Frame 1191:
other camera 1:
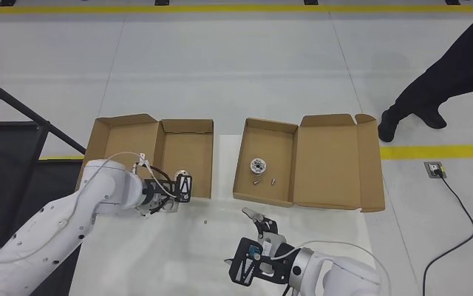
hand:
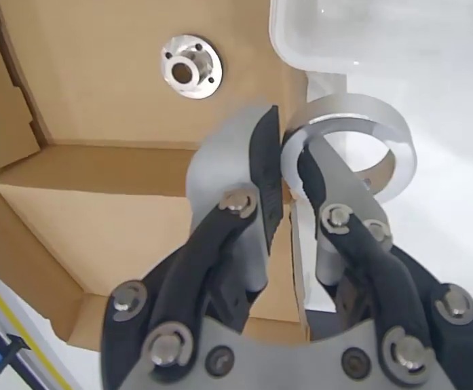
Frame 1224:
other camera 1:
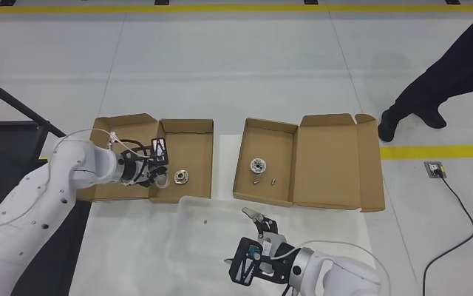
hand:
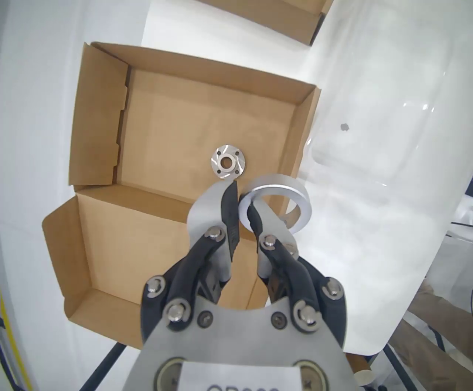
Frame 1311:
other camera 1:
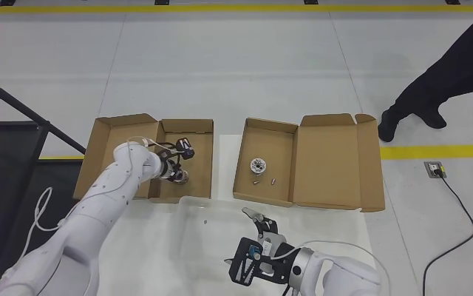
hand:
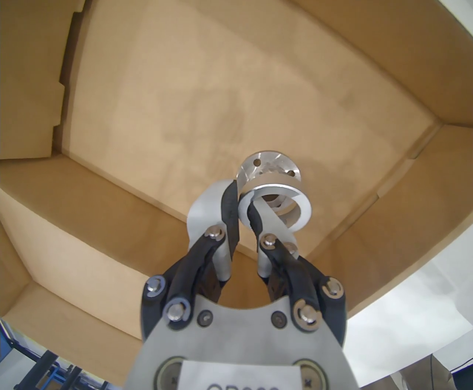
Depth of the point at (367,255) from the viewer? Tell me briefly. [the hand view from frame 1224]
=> It's about 30.5 centimetres away.
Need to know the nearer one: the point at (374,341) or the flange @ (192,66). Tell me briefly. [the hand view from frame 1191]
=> The point at (374,341) is closest.
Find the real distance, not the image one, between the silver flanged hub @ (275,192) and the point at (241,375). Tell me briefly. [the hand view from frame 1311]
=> Estimated: 9.7 centimetres.
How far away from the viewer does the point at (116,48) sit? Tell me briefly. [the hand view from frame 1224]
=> The camera is 22.8 centimetres from the point at (116,48).
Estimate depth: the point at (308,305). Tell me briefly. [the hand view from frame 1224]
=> Looks like 6.2 centimetres.
